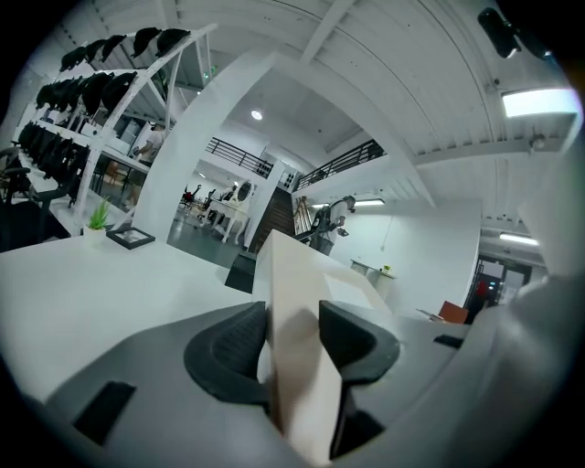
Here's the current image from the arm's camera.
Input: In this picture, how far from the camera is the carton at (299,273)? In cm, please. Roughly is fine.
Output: approx. 13 centimetres
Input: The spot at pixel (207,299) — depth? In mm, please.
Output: approx. 319 millimetres
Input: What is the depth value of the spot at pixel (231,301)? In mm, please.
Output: approx. 362 millimetres
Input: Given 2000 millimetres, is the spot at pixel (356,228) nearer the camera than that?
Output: no
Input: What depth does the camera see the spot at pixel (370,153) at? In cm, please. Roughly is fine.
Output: approx. 307 centimetres
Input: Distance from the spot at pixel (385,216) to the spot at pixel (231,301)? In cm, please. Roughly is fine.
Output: approx. 400 centimetres
